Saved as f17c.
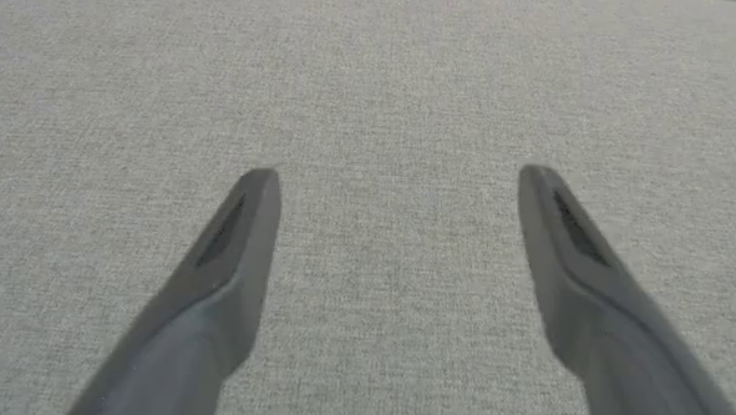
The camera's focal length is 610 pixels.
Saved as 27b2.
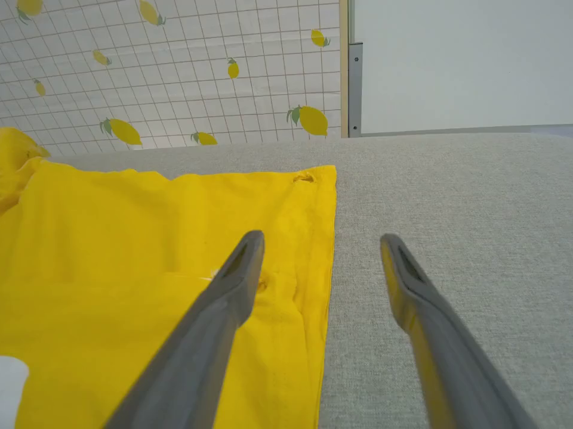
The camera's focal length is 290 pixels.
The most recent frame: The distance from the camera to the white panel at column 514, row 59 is 843 millimeters.
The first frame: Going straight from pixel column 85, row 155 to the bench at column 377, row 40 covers 154 millimeters.
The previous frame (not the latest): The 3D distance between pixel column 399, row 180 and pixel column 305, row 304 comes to 66 millimeters.
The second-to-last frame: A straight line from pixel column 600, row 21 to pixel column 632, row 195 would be 162 millimeters long.
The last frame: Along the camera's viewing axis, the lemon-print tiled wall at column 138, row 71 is 832 millimeters out.
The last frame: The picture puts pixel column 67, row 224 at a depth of 260 millimeters.
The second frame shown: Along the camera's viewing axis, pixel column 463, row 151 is 317 millimeters out.
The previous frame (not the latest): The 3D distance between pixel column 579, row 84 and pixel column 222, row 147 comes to 176 millimeters.
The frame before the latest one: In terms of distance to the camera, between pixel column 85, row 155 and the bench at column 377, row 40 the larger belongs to the bench at column 377, row 40.
